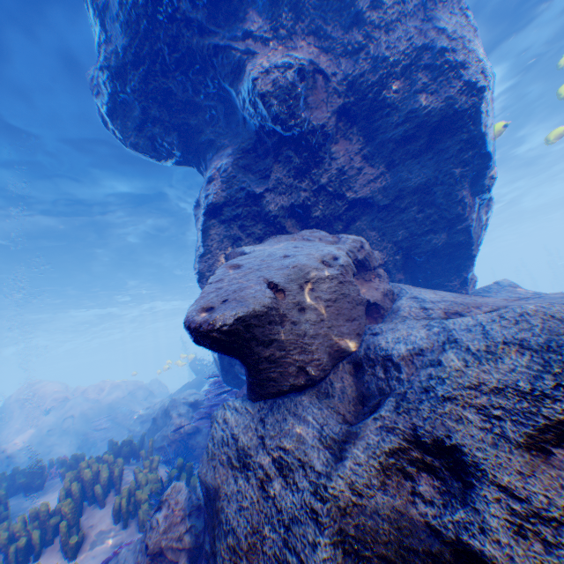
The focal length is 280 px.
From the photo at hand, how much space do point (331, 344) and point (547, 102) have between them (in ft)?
71.0

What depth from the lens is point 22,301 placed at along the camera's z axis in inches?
963

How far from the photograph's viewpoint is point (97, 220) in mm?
15758

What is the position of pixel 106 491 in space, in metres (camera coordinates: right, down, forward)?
(-3.72, 4.43, 5.96)

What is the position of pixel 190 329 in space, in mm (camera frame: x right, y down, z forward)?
(-797, 412, 2465)

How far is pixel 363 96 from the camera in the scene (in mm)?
5082

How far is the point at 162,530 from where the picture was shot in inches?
135

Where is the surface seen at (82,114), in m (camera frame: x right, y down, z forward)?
(-6.81, -5.73, 9.62)

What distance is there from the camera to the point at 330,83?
4824 millimetres

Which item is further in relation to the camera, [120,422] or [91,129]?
[120,422]

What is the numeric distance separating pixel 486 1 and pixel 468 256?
9585mm

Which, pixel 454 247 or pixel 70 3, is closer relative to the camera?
pixel 454 247

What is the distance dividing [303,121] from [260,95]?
0.82 meters

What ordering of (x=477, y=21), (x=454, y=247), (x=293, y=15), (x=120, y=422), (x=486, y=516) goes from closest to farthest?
(x=486, y=516)
(x=293, y=15)
(x=454, y=247)
(x=477, y=21)
(x=120, y=422)

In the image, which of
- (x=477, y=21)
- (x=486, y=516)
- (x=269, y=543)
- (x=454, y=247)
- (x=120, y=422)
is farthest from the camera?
(x=120, y=422)

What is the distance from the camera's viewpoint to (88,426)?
16281 millimetres

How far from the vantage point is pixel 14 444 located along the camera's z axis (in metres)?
14.6

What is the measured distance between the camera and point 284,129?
484 cm

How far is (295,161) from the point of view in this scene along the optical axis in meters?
5.13

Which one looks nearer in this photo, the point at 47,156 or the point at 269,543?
the point at 269,543

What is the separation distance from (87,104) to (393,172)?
10136 millimetres

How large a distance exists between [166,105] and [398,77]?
4335mm

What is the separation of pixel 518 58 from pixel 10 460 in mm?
30088
